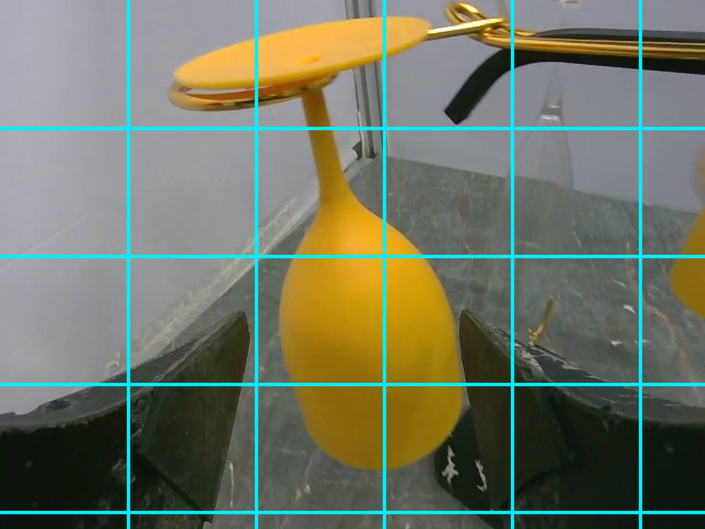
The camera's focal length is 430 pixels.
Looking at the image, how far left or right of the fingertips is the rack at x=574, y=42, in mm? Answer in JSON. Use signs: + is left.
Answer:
{"left_mm": -79}
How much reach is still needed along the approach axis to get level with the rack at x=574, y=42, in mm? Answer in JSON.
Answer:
{"estimate_mm": 74}
